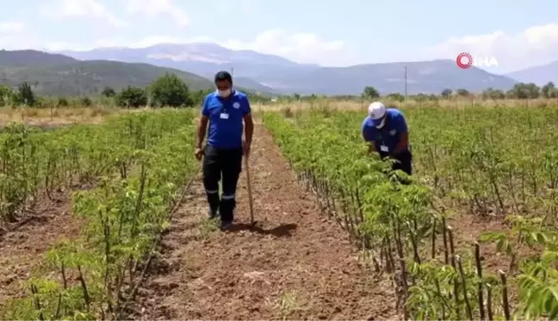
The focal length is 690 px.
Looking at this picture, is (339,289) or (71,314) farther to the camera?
(339,289)

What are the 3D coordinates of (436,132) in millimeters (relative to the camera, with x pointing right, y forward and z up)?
(2882, 12586, 521)

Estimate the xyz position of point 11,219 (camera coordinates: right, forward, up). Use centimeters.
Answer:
(-355, 910, -78)

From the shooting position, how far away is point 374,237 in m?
6.27

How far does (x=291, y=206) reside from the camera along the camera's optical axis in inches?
387

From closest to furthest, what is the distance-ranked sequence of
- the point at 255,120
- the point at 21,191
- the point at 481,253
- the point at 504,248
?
1. the point at 504,248
2. the point at 481,253
3. the point at 21,191
4. the point at 255,120

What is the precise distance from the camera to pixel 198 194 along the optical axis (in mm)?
11438

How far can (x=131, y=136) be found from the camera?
17000 mm

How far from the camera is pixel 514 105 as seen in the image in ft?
99.8

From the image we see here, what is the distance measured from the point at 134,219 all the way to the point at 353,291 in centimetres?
188

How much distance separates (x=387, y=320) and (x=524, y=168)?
188 inches

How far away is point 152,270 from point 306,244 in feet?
5.61

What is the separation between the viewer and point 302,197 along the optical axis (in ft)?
35.2

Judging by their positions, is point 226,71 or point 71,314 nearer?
point 71,314

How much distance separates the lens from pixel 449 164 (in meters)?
10.5

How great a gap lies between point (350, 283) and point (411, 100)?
3409 cm

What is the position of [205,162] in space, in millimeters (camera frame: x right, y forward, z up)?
(-872, 8125, -20)

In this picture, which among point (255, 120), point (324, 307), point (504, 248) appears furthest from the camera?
point (255, 120)

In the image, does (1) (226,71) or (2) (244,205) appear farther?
(2) (244,205)

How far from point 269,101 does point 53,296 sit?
135ft

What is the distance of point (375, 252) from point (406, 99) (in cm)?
3256

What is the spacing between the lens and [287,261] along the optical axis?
6730mm

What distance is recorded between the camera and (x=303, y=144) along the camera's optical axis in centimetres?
1048
